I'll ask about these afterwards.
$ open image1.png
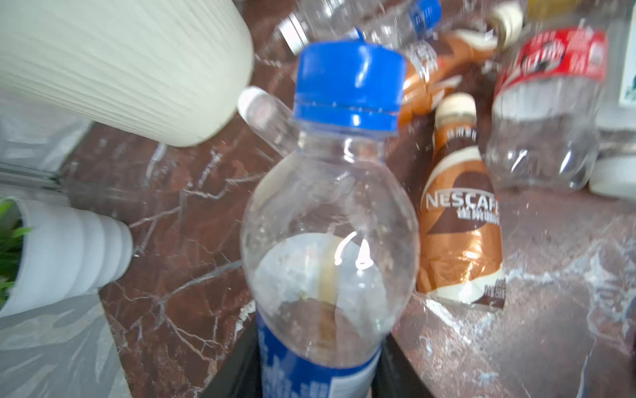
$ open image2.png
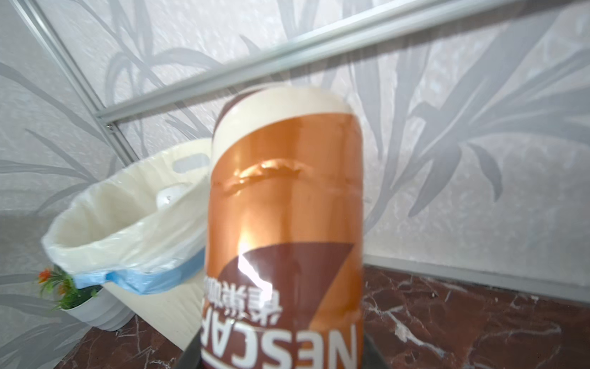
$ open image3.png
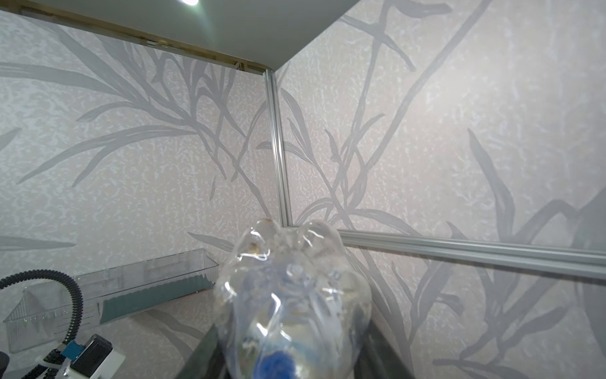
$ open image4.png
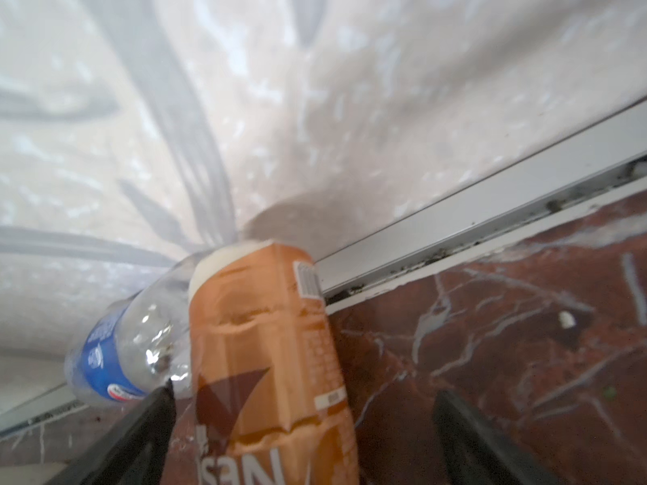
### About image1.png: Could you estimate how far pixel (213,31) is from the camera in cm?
25 centimetres

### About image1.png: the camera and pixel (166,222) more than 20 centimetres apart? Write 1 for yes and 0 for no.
1

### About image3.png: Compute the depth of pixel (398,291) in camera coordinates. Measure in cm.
57 centimetres

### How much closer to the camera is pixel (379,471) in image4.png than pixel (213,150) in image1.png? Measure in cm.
22 centimetres

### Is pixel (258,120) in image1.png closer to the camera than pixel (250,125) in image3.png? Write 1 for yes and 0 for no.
1

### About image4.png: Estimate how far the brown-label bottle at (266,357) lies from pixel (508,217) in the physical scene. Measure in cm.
12 centimetres

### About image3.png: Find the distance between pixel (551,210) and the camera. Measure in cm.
38 centimetres

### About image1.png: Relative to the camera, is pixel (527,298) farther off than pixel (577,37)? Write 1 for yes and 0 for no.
1

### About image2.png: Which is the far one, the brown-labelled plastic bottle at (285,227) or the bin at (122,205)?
the bin

